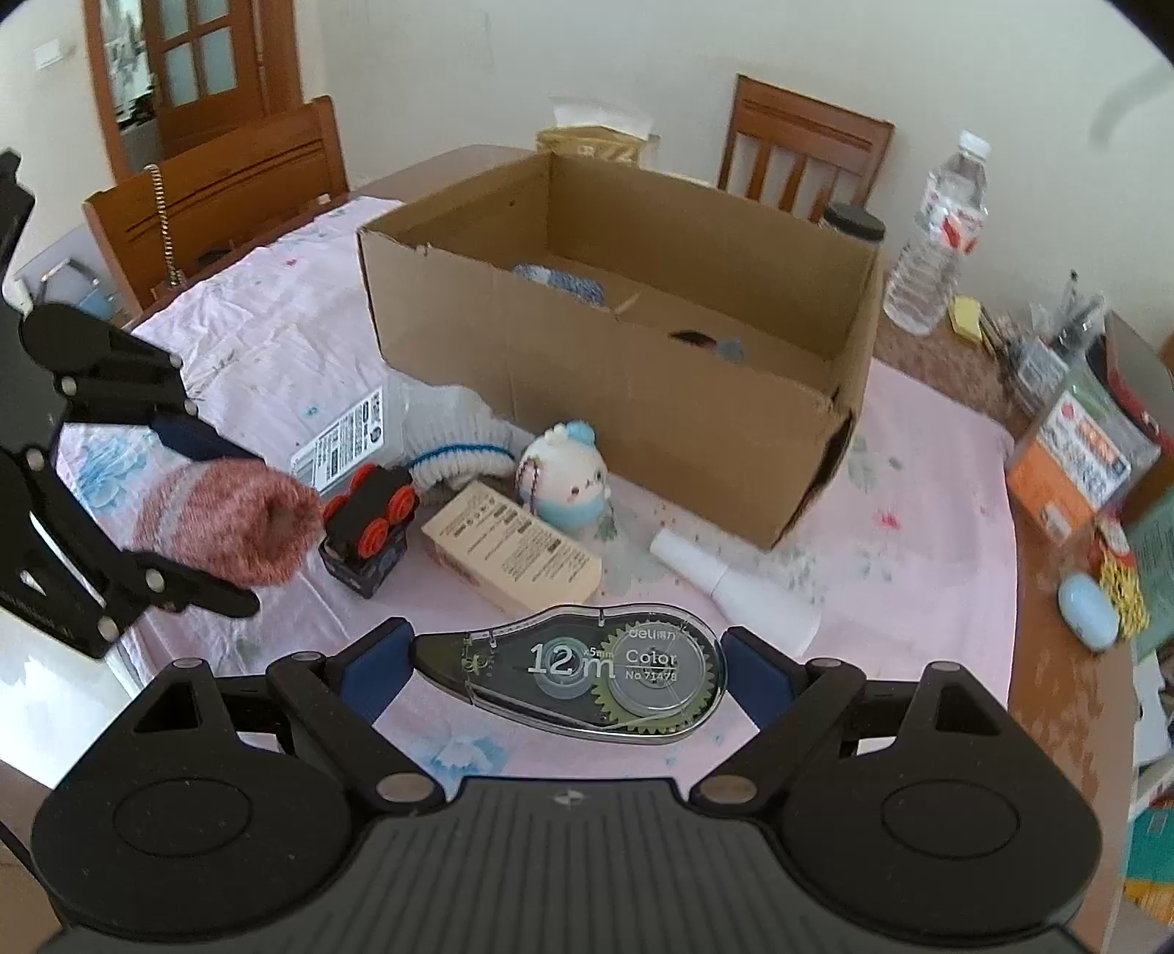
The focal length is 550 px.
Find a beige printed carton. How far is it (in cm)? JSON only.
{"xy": [514, 551], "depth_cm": 24.7}
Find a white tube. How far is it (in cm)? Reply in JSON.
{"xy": [734, 588], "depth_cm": 24.9}
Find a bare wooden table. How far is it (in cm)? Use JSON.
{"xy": [947, 360], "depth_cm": 43.3}
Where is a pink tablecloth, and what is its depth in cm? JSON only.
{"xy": [918, 514], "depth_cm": 30.3}
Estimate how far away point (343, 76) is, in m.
1.42
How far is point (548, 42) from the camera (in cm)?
109.5
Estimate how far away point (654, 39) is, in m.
0.98
